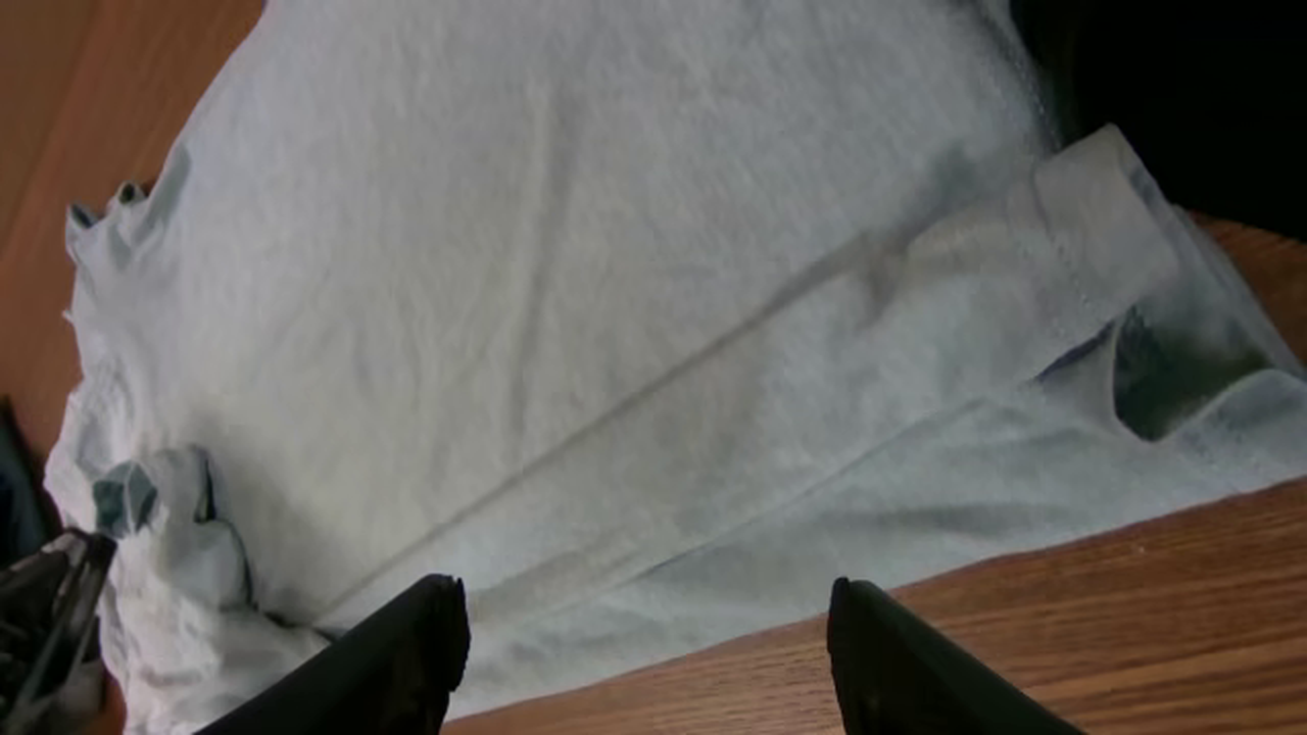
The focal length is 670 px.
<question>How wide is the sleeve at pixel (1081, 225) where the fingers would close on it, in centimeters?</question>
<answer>5.1 cm</answer>
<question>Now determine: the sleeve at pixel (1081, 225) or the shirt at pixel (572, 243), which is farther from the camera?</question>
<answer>the shirt</answer>
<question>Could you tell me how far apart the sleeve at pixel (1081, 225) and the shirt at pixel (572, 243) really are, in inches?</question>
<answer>6.0 in</answer>
